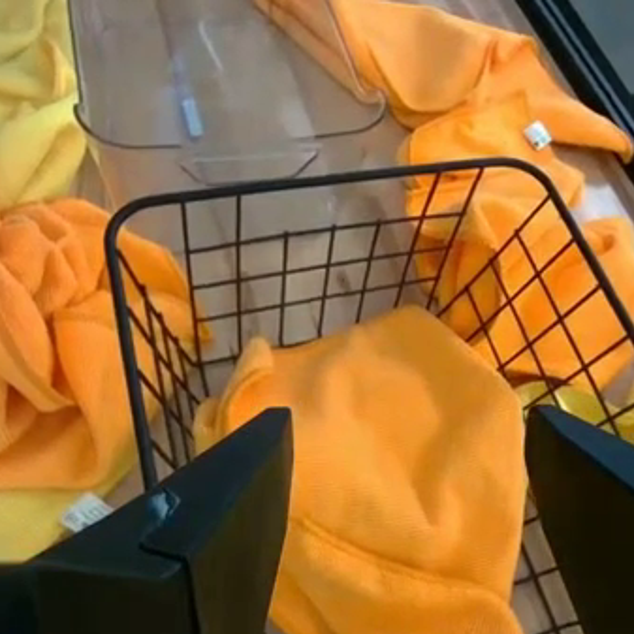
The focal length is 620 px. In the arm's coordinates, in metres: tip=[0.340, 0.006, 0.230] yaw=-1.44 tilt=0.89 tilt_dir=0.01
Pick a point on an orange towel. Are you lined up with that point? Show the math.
Orange towel: at (399, 471)
Where the gripper would land, going straight down: (322, 594)
Gap right in the image ≈ 0.037 m
Gap up in the image ≈ 0.061 m
Image right, in the arm's axes = (cos(yaw), sin(yaw)) = (cos(-1.44), sin(-1.44)) = (0.130, -0.991)
Image up, in the arm's axes = (-sin(yaw), cos(yaw)) = (0.991, 0.130)
Move = gap right × image right + gap up × image up = 0.037 × (0.130, -0.991) + 0.061 × (0.991, 0.130) = (0.065, -0.029) m
New position = tip + move = (0.340, 0.006) + (0.065, -0.029) = (0.405, -0.023) m
Length of the move = √(0.065² + (-0.029)²) = 0.071 m
Lined up (within 0.02 m)? 0.071 ≥ 0.02, so no
